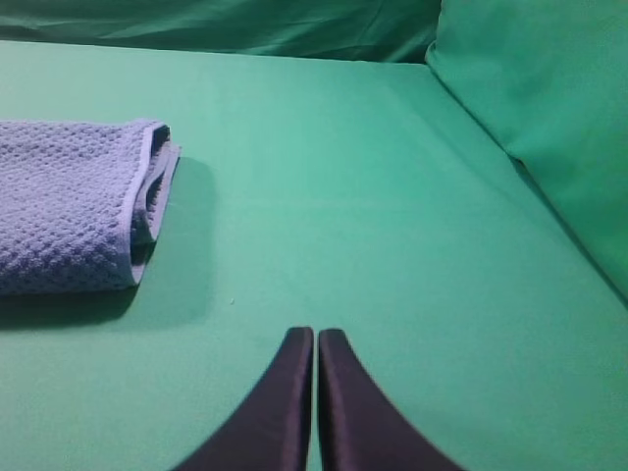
Comparing point (230, 370) with point (580, 78), the nearer to the camera is point (230, 370).
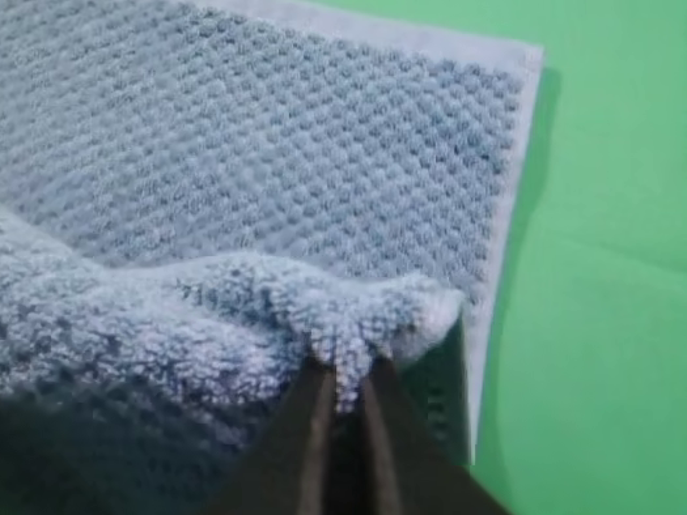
Comparing point (238, 503) with point (668, 143), the nearer to the camera is point (238, 503).
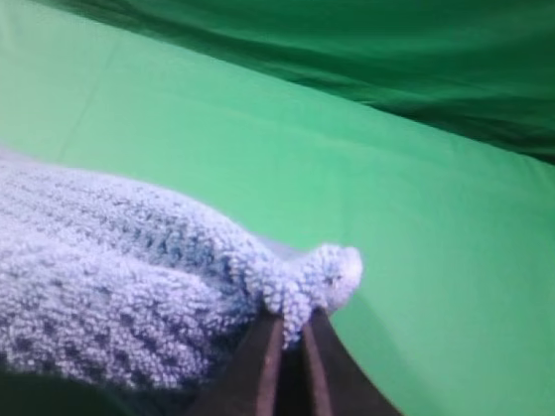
Comparing point (183, 138) with point (486, 13), the nearer to the camera is point (486, 13).
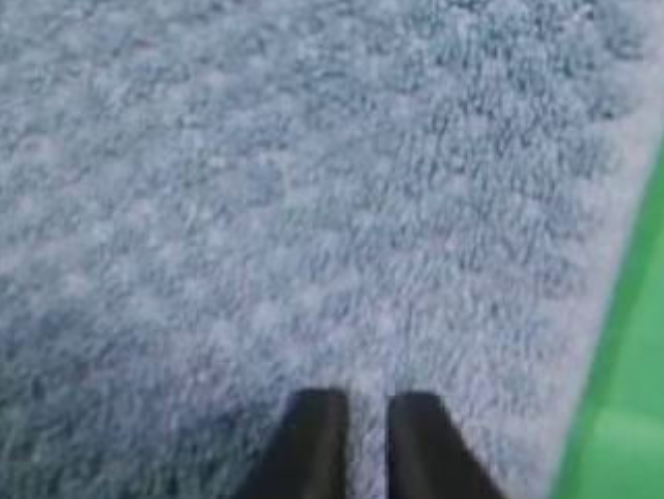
Comparing point (263, 473) with point (394, 257), the nearer to the camera is point (263, 473).
